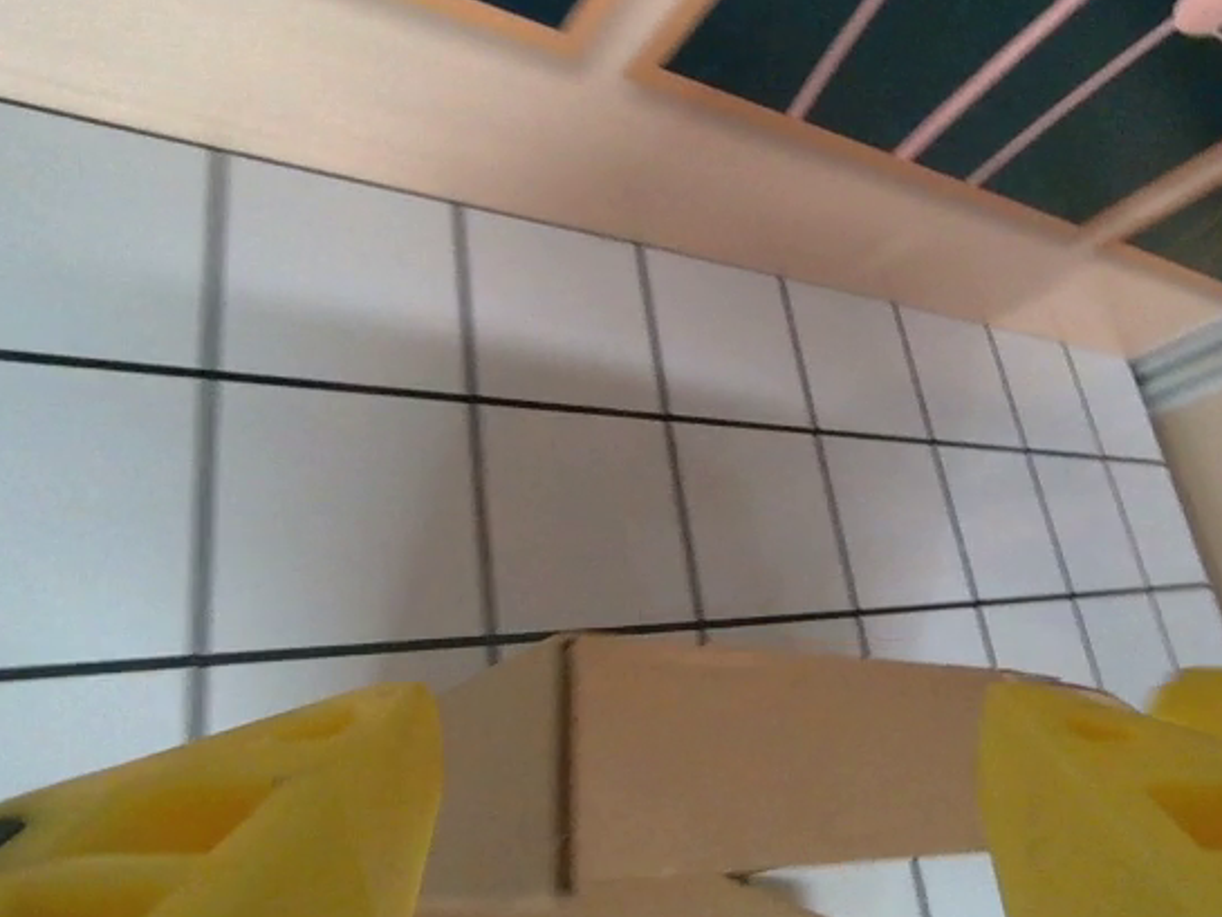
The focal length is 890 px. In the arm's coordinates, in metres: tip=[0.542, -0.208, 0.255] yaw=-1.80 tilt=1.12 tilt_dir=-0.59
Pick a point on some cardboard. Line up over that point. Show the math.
Cardboard: at (608, 758)
Going straight down, the gripper lands at: (218, 847)
Error right in the image: about 0.044 m
Error up in the image: about 0.011 m
Image right, in the arm's axes = (cos(yaw), sin(yaw)) = (cos(-1.80), sin(-1.80)) = (-0.227, -0.974)
Image up, in the arm's axes = (-sin(yaw), cos(yaw)) = (0.974, -0.227)
Move = error right * image right + error up * image up = 0.044 * (-0.227, -0.974) + 0.011 * (0.974, -0.227) = (0.001, -0.045) m
New position = tip + move = (0.542, -0.208) + (0.001, -0.045) = (0.543, -0.253) m
Distance to move = sqrt(0.001^2 + (-0.045)^2) = 0.045 m
Already lined up (within 0.02 m)? 0.045 >= 0.02, so no
